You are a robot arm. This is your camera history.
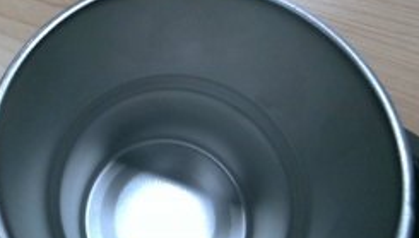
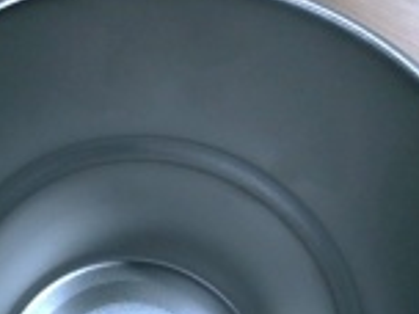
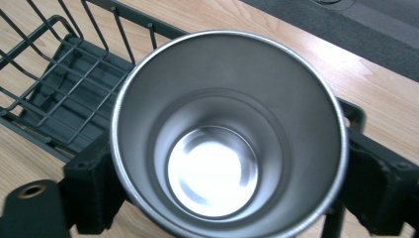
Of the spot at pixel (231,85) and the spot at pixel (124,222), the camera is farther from the spot at pixel (124,222).
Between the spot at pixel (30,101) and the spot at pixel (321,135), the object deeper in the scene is the spot at pixel (30,101).
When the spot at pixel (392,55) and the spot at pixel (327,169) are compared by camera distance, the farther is the spot at pixel (392,55).
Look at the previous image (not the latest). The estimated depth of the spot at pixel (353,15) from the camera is 300 mm.
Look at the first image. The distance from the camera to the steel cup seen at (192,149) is 126 mm.
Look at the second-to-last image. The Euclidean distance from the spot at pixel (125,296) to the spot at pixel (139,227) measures 17 mm.
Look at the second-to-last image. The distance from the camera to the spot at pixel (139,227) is 119 mm.
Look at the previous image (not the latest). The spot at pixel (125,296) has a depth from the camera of 125 mm.
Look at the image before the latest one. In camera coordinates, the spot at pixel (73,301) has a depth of 122 mm.
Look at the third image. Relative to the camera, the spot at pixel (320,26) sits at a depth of 1195 mm.
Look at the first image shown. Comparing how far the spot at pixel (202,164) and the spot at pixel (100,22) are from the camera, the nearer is the spot at pixel (100,22).
